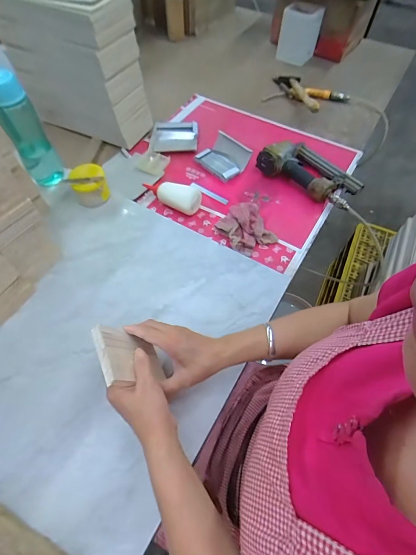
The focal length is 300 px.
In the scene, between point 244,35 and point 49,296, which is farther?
point 244,35

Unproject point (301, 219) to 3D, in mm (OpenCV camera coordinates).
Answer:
(228, -140, 729)

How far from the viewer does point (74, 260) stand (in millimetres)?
625

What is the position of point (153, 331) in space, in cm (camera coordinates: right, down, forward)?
(-8.0, 8.0, 44.3)

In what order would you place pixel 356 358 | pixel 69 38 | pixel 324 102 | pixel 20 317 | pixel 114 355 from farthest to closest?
pixel 324 102
pixel 69 38
pixel 20 317
pixel 114 355
pixel 356 358

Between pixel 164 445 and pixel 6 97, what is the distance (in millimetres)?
670

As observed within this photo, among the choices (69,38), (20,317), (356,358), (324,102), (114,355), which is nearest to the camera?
(356,358)

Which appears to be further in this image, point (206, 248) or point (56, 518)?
point (206, 248)

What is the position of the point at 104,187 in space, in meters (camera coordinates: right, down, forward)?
(-0.237, -0.206, 0.686)

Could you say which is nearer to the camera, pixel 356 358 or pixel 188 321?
pixel 356 358

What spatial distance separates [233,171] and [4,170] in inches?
20.34

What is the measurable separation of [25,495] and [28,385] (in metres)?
0.15

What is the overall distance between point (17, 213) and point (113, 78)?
1.368ft

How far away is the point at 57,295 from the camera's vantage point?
58.2cm

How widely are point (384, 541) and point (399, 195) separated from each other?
7.553 feet

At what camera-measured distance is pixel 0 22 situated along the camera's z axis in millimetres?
697

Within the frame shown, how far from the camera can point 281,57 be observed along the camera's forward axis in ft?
3.84

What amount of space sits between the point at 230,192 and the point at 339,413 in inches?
24.07

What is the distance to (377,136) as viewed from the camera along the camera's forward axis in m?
0.90

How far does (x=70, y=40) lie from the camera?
631mm

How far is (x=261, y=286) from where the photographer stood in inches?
23.71

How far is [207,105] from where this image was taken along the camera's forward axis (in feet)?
3.20

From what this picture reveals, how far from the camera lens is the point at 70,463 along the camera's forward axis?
0.44 meters
